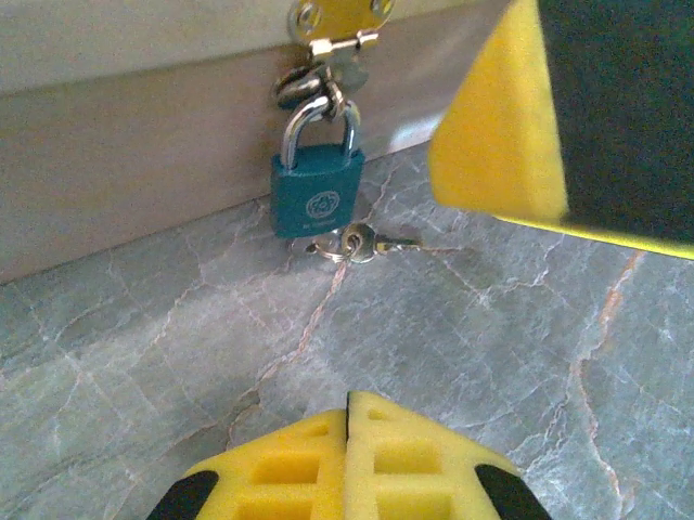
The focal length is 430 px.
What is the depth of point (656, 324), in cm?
16.6
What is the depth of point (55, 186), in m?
0.091
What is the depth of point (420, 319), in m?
0.144
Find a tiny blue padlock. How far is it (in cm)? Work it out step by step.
Position in the image: (315, 184)
Edge pixels: (272, 166), (362, 166)
Apparent size = 362 - 272 = 90 px
Physical size ≈ 2.4 cm
Depth = focal length × physical size / apparent size = 430 × 2.4 / 90 = 11.5 cm
